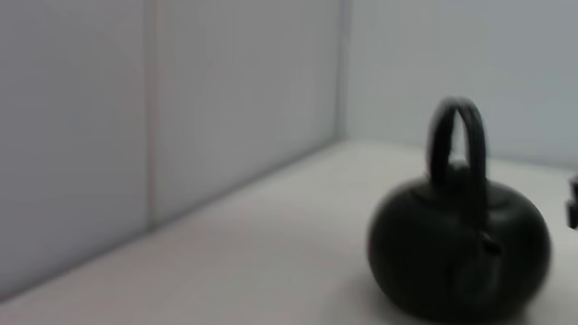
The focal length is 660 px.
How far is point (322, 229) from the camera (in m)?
0.635
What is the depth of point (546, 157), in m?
0.868
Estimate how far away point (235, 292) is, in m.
0.508
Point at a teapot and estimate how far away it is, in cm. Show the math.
Position in the image: (460, 256)
Endpoints: (401, 185), (546, 272)
Span in pixels = sqrt((546 - 401)^2 + (272 - 185)^2) = 169 px
Actual span ≈ 11.4 cm
Depth = focal length * actual span / span in pixels = 660 * 11.4 / 169 = 44.5 cm
